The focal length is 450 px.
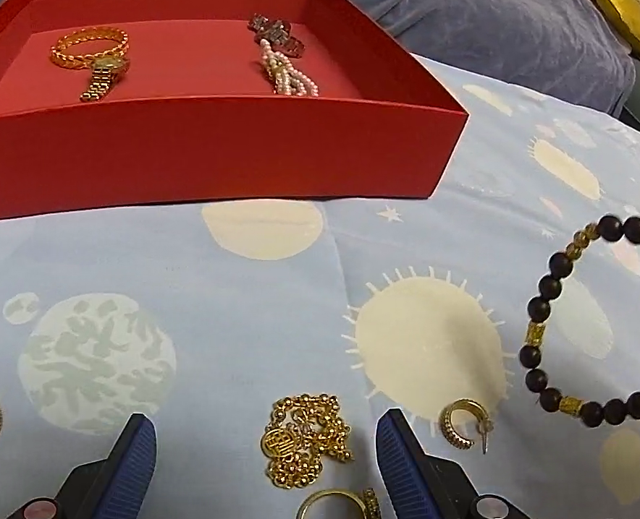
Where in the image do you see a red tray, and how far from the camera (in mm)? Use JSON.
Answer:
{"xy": [156, 165], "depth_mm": 159}

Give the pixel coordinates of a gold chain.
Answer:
[302, 447]

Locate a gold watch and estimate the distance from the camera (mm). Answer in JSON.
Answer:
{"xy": [102, 79], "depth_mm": 224}

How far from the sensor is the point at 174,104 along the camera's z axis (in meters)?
0.14

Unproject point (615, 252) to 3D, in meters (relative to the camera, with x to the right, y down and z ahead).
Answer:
(0.192, -0.010, 0.246)

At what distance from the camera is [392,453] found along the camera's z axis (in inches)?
4.07

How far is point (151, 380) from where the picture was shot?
0.12 m

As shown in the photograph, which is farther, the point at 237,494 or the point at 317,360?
the point at 317,360

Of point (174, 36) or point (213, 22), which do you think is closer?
point (174, 36)

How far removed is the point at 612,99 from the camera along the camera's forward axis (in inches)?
36.64

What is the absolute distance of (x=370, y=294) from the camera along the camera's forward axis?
16.9 cm

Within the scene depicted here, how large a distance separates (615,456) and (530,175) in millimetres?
185

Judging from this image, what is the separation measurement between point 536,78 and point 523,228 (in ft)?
2.72

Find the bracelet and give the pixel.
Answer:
(554, 287)

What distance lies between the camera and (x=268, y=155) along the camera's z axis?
172 millimetres

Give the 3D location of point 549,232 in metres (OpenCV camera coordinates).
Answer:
(0.130, -0.018, 0.232)

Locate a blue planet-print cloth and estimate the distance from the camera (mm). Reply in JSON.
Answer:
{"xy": [192, 296], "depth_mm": 149}

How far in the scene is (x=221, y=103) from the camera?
14.8 cm

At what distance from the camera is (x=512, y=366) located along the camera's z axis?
6.41 inches

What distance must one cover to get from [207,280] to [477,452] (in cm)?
11.1

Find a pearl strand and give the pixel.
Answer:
(287,75)

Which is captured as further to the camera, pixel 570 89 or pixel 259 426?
pixel 570 89

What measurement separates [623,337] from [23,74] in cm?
39.0
